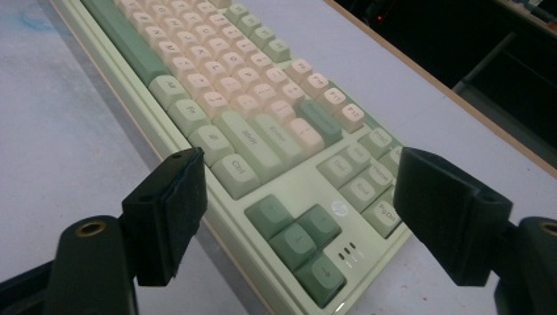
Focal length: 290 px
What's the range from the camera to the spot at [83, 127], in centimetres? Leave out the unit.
17

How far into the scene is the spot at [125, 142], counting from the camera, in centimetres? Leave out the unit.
17

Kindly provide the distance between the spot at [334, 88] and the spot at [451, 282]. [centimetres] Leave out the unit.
16

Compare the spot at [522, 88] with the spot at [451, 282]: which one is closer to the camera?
spot at [451, 282]

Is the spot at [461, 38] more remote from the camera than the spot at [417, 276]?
Yes

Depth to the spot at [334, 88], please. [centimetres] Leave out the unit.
22

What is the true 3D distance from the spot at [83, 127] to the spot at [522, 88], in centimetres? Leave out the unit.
170

